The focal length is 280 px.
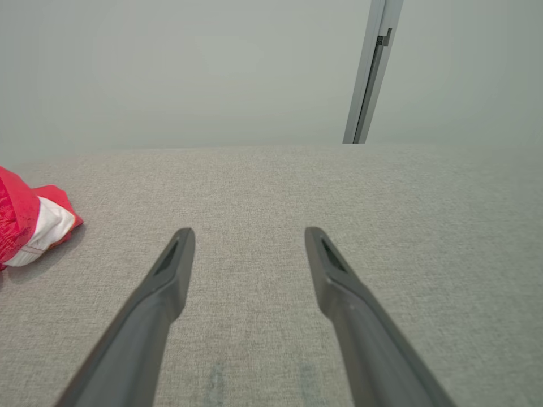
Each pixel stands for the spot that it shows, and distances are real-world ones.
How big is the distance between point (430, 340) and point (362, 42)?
58.5cm

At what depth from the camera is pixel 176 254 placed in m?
0.085

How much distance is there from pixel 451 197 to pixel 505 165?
15.7cm

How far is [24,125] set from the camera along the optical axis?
57.3cm

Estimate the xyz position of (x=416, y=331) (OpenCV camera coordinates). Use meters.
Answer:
(0.088, 0.078, 0.176)

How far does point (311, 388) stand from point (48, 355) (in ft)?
0.495

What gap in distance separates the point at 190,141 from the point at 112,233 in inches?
18.00

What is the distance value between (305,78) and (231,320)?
559 millimetres

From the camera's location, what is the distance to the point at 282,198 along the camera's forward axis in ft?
0.921

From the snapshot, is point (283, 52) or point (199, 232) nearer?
point (199, 232)

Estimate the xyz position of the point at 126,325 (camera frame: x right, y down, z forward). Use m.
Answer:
(-0.034, 0.028, 0.063)

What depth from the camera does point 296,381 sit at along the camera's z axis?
15.2 centimetres

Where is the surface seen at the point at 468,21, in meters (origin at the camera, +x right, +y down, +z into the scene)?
(0.408, -0.377, 0.573)

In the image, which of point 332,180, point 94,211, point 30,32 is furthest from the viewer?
point 30,32

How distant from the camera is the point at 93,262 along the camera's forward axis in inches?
8.14

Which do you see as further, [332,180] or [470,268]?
[332,180]

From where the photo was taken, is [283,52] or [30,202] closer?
[30,202]

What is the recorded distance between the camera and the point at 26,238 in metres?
0.178

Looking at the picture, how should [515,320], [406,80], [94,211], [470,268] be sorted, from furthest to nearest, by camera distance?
1. [406,80]
2. [94,211]
3. [470,268]
4. [515,320]

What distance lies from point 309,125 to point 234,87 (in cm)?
19.8

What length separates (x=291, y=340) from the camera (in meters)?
0.168

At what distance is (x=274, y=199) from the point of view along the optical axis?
0.914 ft

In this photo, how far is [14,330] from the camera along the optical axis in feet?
0.534
